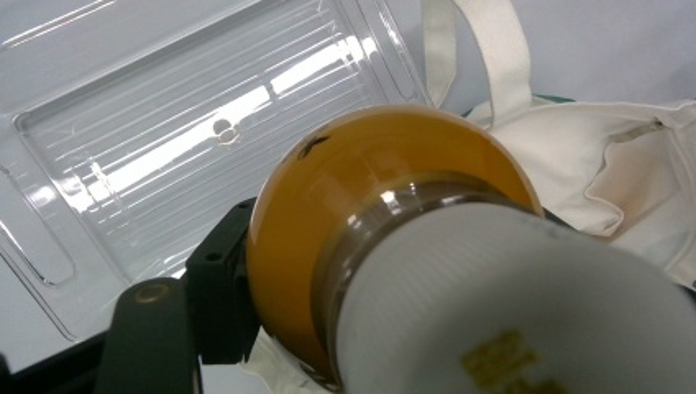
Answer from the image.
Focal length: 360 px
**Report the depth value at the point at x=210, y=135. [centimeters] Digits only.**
27.4

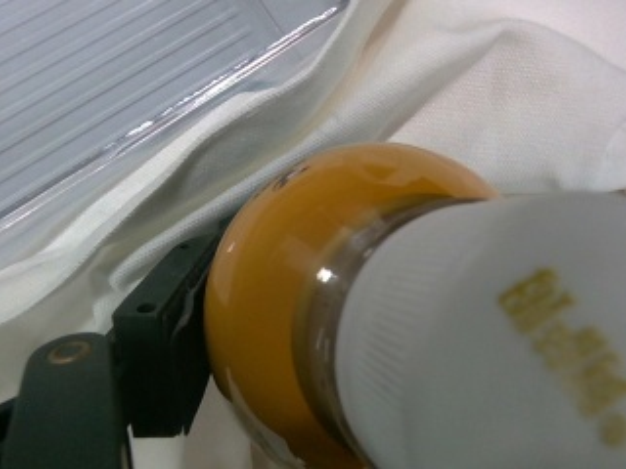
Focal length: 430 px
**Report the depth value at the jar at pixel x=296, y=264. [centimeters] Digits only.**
7.7

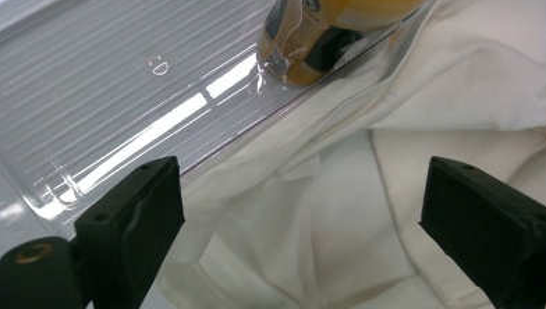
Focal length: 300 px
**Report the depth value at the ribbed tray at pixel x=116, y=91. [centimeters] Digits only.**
21.4

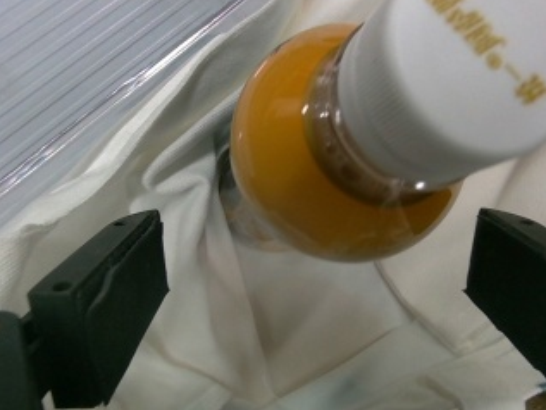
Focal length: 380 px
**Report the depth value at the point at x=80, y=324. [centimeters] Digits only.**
6.2

